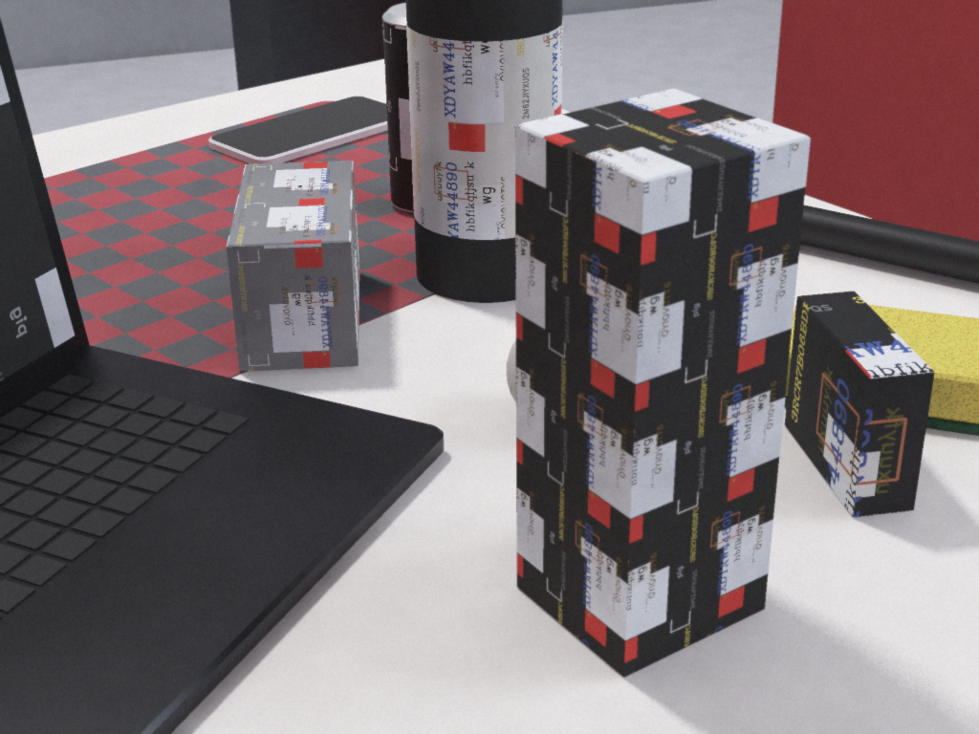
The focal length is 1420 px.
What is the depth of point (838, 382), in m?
0.64
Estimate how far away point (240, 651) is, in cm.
54.6
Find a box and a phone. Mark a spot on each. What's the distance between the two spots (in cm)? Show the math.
Box: pixel (858, 402), depth ≈ 61.7 cm
Phone: pixel (304, 132), depth ≈ 109.6 cm
Offset in the image plane ≈ 36.0 cm
Depth offset = 109.6 − 61.7 = 47.9 cm
Distance = √(offset in the image plane² + depth offset²) = √(36.0² + 47.9²) = 59.9 cm
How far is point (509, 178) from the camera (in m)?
0.80
